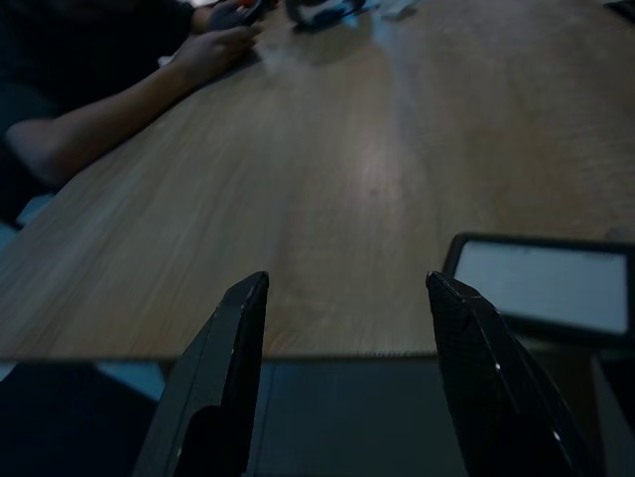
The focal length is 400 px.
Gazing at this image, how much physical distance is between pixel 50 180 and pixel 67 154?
43 mm

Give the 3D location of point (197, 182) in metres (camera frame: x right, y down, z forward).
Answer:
(-0.124, -0.057, 0.410)

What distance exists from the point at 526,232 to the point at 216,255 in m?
0.22

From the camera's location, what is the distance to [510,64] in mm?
400

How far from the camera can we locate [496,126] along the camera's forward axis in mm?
325

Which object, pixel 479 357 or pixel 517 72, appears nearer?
pixel 479 357

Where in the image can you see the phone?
[557,288]

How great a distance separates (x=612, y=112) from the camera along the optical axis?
0.29m

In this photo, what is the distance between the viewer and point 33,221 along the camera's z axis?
0.46 meters

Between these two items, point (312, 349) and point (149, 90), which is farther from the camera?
point (149, 90)

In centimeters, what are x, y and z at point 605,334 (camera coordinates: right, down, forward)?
(12.4, 4.2, 17.1)

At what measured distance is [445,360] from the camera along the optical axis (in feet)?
0.32

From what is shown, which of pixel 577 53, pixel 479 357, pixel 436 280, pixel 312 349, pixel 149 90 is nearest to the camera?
pixel 479 357

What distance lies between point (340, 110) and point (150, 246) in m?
0.24

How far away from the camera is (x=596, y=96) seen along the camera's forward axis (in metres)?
0.31

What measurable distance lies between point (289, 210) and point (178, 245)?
0.10m

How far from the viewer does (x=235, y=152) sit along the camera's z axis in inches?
17.15

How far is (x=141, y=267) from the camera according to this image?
32.8 cm
